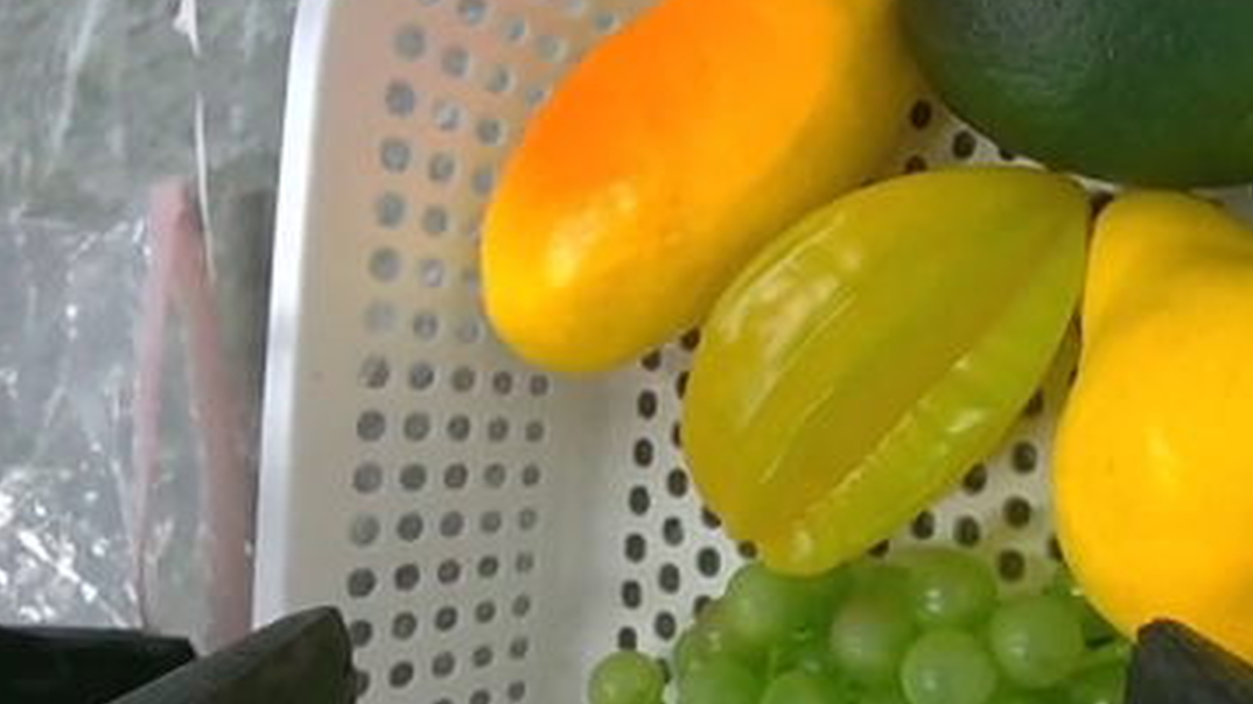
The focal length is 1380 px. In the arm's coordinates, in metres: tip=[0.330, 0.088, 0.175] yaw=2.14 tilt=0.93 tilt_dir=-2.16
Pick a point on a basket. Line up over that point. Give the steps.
Basket: pixel (495, 516)
Where the gripper would land: (1046, 549)
Gap right in the picture ≈ -0.144 m
Gap up in the picture ≈ 0.000 m
Picture right, in the arm's axes = (cos(yaw), sin(yaw)) = (cos(2.14), sin(2.14)) = (-0.539, 0.842)
Picture up, in the arm's axes = (-sin(yaw), cos(yaw)) = (-0.842, -0.539)
Move = gap right * picture right + gap up * picture up = -0.144 * (-0.539, 0.842) + 0.000 * (-0.842, -0.539) = (0.078, -0.121) m
New position = tip + move = (0.330, 0.088) + (0.078, -0.121) = (0.408, -0.033) m
Distance to move = sqrt(0.078^2 + (-0.121)^2) = 0.144 m
Lined up already (within 0.02 m)? 0.144 >= 0.02, so no
